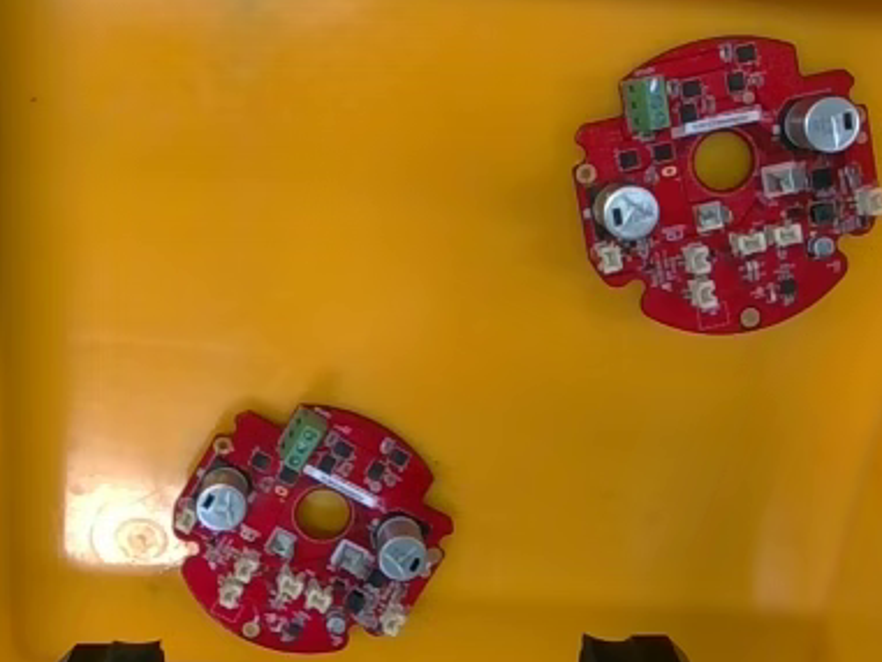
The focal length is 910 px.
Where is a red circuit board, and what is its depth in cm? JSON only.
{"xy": [781, 244], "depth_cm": 27.9}
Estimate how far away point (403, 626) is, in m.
0.336
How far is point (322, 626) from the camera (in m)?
0.319
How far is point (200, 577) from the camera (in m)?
0.318
